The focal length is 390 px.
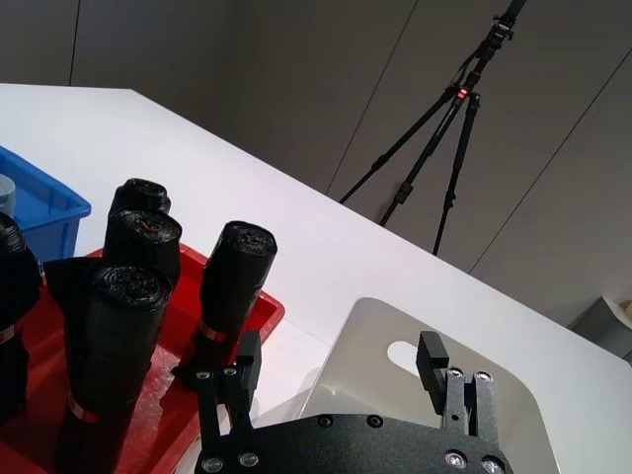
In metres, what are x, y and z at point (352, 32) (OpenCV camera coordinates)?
(0.166, -1.000, 1.857)

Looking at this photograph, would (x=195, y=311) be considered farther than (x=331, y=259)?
No

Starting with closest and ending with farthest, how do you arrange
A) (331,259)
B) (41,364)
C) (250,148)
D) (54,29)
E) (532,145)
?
(41,364)
(331,259)
(54,29)
(532,145)
(250,148)

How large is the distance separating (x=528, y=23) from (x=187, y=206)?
1.665 meters

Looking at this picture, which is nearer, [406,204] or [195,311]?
[195,311]

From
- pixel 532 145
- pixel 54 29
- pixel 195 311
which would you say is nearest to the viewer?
pixel 195 311

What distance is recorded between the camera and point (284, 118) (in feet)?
6.993

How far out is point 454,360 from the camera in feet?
1.308

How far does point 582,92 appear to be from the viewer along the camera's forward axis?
1629mm

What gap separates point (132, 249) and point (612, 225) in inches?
84.54

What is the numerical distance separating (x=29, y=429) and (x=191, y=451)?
0.387 ft

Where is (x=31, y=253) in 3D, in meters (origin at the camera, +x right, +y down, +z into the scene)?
(-0.172, 0.008, 0.230)

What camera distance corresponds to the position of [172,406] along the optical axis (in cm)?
33.4

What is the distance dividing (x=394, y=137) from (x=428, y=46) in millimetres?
439

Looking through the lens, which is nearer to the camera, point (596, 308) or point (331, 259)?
point (331, 259)

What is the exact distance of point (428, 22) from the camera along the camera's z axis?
173.4 centimetres

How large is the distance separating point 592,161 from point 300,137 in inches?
55.22

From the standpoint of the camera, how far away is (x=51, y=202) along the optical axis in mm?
412

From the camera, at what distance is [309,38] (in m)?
1.932

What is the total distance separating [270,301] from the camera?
39.7 centimetres

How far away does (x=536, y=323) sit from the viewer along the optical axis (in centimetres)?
81.7

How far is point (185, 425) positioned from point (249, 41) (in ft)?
6.897

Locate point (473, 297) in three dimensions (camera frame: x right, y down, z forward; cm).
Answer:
(32.4, 12.1, 80.4)
